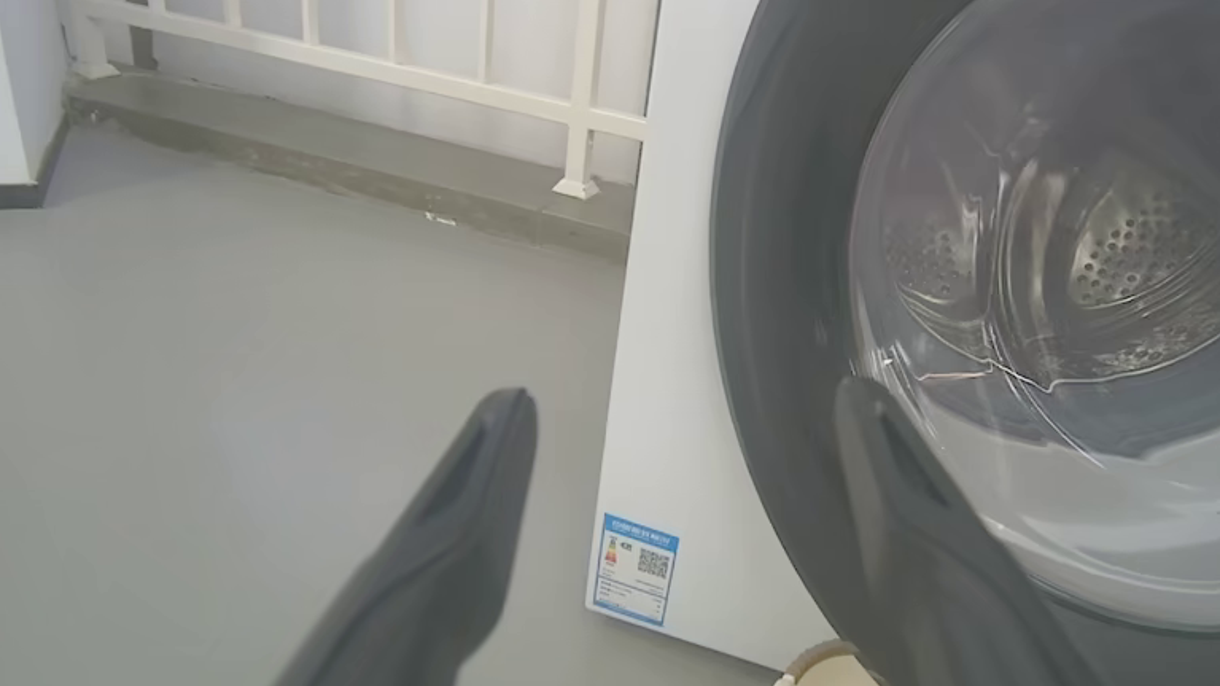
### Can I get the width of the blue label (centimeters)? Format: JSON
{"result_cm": 6.4}

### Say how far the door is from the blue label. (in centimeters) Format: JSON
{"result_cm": 35.6}

